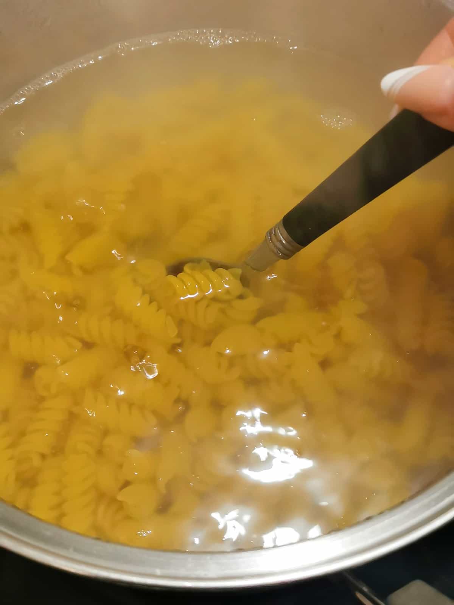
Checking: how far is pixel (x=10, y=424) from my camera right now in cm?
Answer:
33
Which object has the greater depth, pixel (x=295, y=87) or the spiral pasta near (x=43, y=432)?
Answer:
pixel (x=295, y=87)
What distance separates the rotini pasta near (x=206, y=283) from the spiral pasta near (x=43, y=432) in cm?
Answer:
10
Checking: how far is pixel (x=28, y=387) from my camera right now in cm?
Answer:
34
